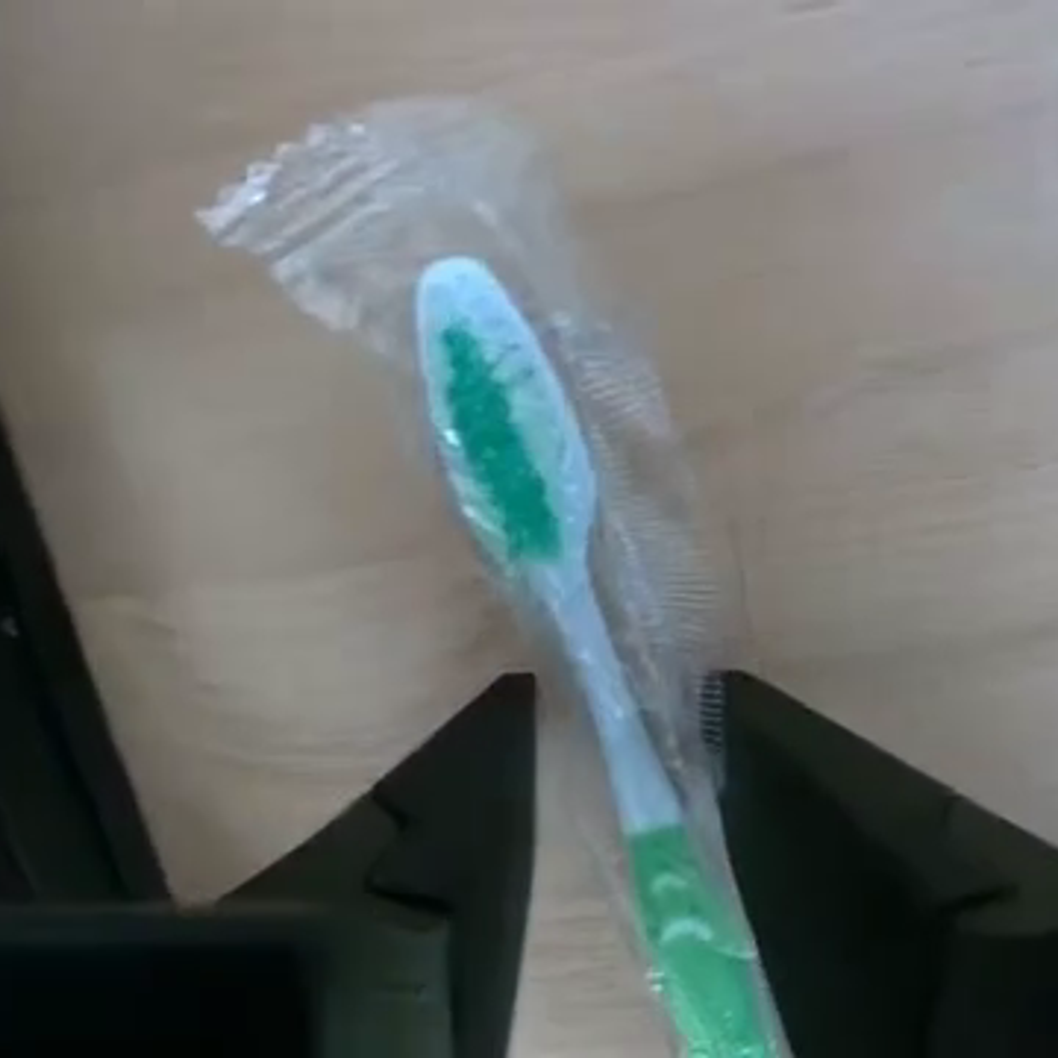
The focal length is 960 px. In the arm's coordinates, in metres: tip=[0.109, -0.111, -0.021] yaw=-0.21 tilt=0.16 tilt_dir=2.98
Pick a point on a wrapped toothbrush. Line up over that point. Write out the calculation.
Wrapped toothbrush: pixel (574, 665)
Going straight down, the gripper lands at: (624, 704)
Offset right in the image ≈ -0.005 m
Offset up in the image ≈ 0.009 m
Image right, in the arm's axes = (cos(yaw), sin(yaw)) = (cos(-0.21), sin(-0.21)) = (0.978, -0.208)
Image up, in the arm's axes = (-sin(yaw), cos(yaw)) = (0.208, 0.978)
Move = offset right × image right + offset up × image up = -0.005 × (0.978, -0.208) + 0.009 × (0.208, 0.978) = (-0.003, 0.010) m
Goal = tip + move = (0.109, -0.111) + (-0.003, 0.010) = (0.106, -0.101) m
Distance to move = √((-0.003)² + 0.010²) = 0.010 m
Lined up to begin with (within 0.02 m)? 0.010 < 0.02, so yes
